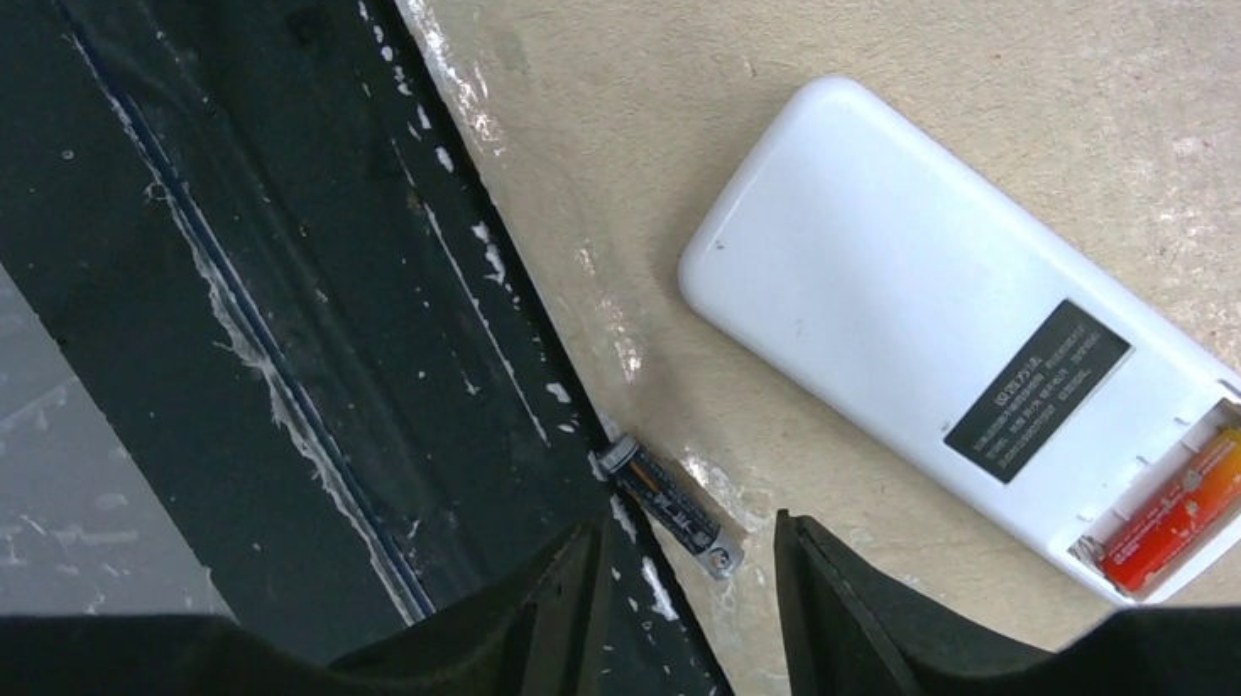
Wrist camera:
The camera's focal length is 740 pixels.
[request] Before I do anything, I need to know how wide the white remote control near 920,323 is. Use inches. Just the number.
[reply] 2.0
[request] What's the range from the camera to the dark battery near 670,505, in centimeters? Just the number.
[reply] 17.2
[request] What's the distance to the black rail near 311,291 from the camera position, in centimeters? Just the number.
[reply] 16.9
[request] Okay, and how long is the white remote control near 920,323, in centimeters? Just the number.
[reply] 13.0
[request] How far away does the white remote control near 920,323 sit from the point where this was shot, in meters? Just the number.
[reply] 0.144
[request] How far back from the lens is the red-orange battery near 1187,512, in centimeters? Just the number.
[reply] 15.5
